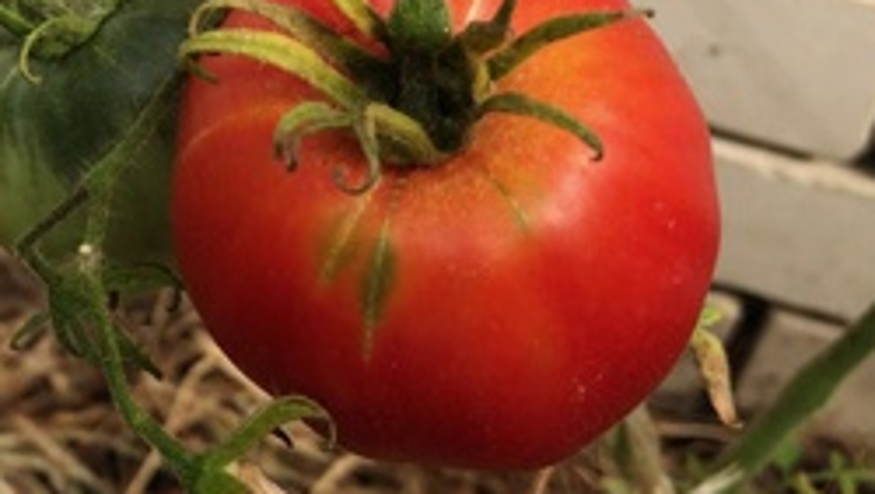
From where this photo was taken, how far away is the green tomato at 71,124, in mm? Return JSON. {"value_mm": 505}
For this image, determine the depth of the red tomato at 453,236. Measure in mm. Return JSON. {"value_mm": 446}
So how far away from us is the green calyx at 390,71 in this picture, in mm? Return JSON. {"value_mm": 454}
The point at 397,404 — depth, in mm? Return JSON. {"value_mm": 458}
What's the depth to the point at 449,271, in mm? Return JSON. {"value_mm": 446}
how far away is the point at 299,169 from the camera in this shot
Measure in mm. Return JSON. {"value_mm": 450}
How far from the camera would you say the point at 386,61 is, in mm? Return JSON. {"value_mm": 453}
